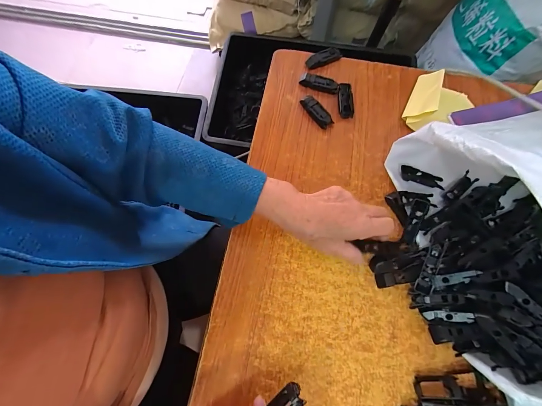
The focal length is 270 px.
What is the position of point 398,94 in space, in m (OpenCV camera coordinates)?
(0.217, -0.184, 0.467)

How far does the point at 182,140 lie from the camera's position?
1.037 feet

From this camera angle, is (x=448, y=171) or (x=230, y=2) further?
(x=230, y=2)

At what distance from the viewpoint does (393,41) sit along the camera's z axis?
1127mm

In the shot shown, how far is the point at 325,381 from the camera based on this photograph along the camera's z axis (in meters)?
0.32

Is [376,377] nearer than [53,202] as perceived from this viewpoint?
No

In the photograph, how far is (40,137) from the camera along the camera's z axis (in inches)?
8.39

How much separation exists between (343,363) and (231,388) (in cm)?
13.3

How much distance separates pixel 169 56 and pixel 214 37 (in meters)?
0.25

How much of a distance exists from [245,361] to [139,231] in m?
0.22

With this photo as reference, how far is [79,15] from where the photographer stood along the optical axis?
1.37 metres

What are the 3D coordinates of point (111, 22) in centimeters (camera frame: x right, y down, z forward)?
(-77.0, -87.2, 132.6)

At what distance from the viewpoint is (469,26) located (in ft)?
2.17

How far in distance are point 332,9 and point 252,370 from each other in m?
1.25

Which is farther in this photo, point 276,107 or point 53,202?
point 276,107

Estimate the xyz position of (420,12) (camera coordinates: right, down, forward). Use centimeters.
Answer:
(55.4, -70.4, 101.4)

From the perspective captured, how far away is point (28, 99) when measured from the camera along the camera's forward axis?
207 mm

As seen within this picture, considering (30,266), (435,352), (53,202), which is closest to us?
(30,266)

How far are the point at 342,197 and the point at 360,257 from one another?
3.23 inches

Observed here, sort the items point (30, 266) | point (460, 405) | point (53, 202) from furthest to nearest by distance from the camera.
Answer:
point (460, 405), point (53, 202), point (30, 266)

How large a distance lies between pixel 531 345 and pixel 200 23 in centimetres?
165.8

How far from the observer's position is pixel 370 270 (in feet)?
1.19

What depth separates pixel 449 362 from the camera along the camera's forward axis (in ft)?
1.06
